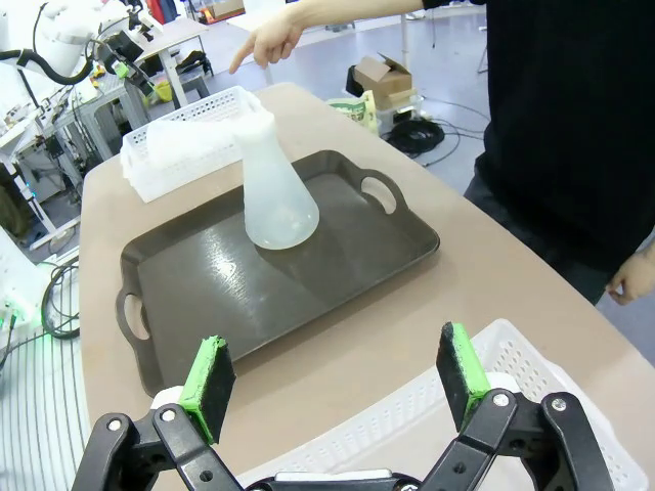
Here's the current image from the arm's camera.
[request] What is the direct line distance between the flask at [274, 194] and the surface at [553, 109]? Reply in plain English.
[reply] The distance of the flask at [274, 194] from the surface at [553, 109] is about 0.384 metres.
[request] Depth-wise, the surface at [180, 275] or the surface at [606, 49]: which comes first? Reply in plain English.
[reply] When the surface at [180, 275] and the surface at [606, 49] are compared by distance to the camera, the closer is the surface at [606, 49].
[request] Need depth of the flask at [274, 194] from the camera. Reply in plain English.
[reply] Measured from the camera, the flask at [274, 194] is 0.440 metres away.
[request] what depth is the surface at [423, 328] at
Reply in plain English.
[reply] The camera is separated from the surface at [423, 328] by 0.391 metres.
[request] From where the camera is, is the surface at [183, 191] the more distant one compared to the surface at [36, 97]? Return a boolean.
[reply] False
[request] Which one is more distant from the lens: the surface at [553, 109] or the surface at [153, 52]? Reply in plain English.
[reply] Of the surface at [553, 109] and the surface at [153, 52], the one with the larger depth is the surface at [153, 52].
